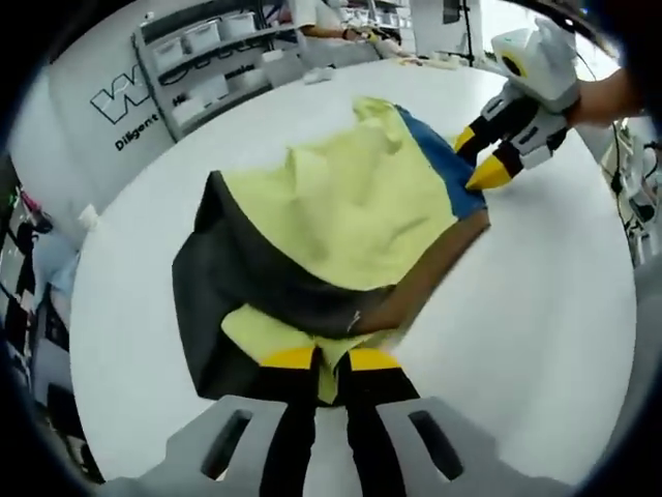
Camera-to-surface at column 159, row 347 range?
About 136 mm.
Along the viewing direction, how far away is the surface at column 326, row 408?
Roughly 101 mm from the viewpoint.
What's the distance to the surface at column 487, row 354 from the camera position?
I'd say 101 mm.
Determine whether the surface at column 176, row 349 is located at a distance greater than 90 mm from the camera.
Yep
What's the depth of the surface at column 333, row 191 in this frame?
I'd estimate 174 mm.
